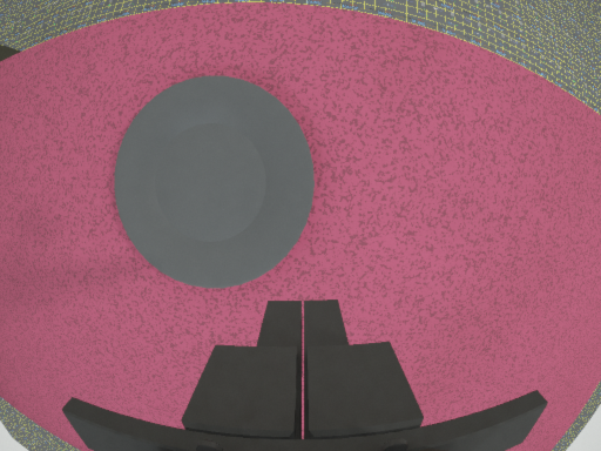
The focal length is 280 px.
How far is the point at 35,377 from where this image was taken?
0.978 feet

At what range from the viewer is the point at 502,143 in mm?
224

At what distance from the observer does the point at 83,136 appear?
223 mm

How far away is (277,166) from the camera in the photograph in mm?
223

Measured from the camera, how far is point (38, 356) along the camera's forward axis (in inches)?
11.24

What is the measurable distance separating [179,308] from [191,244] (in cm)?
7.4

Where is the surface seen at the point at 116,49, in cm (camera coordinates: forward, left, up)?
(20.6, 19.0, 18.2)

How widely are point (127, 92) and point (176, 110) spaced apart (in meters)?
0.071

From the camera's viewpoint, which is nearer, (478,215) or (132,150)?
(132,150)

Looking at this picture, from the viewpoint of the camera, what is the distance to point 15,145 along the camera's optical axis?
0.221 meters

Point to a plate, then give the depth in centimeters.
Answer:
(214, 181), 23.0 centimeters

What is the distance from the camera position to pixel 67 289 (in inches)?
10.14

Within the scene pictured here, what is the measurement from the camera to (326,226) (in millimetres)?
241

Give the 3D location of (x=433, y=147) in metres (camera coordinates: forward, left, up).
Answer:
(0.227, -0.120, 0.071)

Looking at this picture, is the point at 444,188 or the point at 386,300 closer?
the point at 444,188

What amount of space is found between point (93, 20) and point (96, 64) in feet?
4.919

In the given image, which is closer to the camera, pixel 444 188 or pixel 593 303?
pixel 444 188

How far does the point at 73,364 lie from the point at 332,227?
42.1 cm
